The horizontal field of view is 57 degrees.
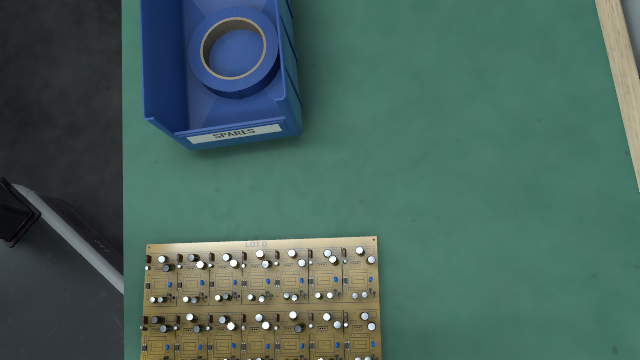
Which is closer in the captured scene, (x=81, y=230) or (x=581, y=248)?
(x=581, y=248)

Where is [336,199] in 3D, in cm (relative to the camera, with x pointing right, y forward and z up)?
(1.9, 68.6, -2.3)

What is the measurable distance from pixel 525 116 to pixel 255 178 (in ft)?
1.053

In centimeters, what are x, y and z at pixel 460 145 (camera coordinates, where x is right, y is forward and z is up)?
(16.1, 68.1, 4.0)

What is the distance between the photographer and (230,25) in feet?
2.427

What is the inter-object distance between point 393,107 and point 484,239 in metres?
0.185

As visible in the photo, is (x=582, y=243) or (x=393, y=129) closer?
(x=582, y=243)

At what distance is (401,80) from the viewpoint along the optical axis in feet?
2.329

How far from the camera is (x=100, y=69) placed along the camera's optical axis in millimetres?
1692

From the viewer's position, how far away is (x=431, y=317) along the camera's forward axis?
0.640 m

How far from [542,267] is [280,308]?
28.8cm

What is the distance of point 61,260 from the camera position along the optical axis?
1.301 metres

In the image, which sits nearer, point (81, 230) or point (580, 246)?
point (580, 246)

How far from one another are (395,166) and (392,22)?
18.3cm

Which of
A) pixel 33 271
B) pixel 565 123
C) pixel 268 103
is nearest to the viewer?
pixel 565 123

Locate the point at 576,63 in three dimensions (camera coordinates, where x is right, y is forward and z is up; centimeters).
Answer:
(29.6, 68.6, 13.5)

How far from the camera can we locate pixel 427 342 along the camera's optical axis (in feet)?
2.082

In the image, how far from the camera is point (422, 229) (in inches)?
26.15

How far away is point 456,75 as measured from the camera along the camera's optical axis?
70.2 cm

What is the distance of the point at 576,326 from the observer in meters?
0.619

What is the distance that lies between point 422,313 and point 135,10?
0.531 m

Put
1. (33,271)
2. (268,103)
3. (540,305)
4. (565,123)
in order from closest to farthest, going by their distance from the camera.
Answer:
(540,305), (565,123), (268,103), (33,271)

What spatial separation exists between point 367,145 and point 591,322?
1.002 feet
